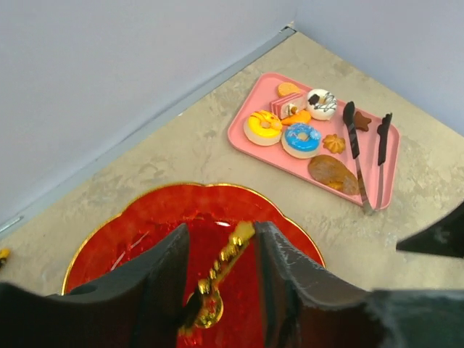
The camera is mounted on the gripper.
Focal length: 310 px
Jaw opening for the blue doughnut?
Approximately 63mm
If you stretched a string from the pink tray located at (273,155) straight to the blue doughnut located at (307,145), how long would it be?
Approximately 61mm
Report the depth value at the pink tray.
Approximately 549mm
